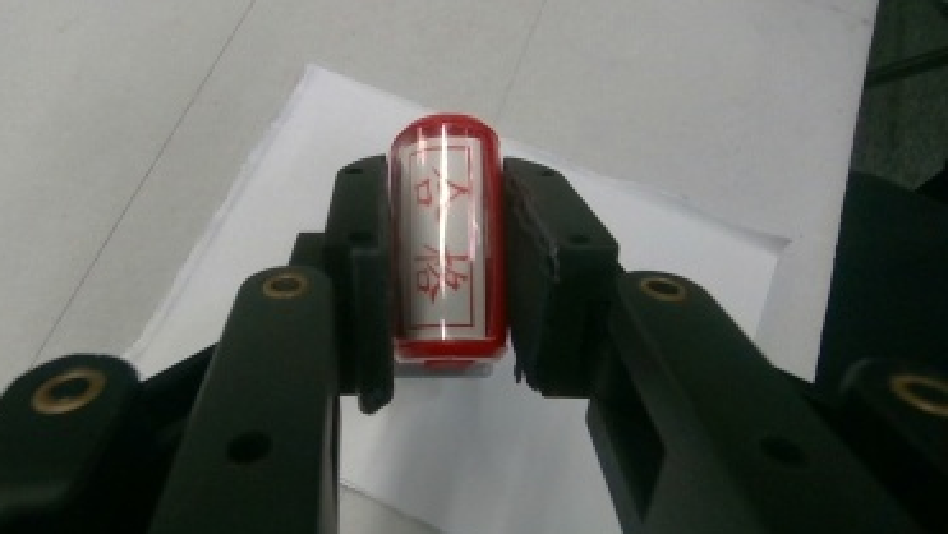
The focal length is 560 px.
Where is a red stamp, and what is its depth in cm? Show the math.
Location: (448, 233)
Opposite edges: (443, 115), (451, 360)
Size in pixels = √((451 - 443)² + (360 - 115)²) = 245 px
Physical size ≈ 4.7 cm
Distance from the camera = focal length × physical size / size in pixels = 560 × 4.7 / 245 = 10.7 cm
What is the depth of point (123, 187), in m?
0.166
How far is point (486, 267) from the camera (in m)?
0.103
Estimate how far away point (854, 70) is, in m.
0.184
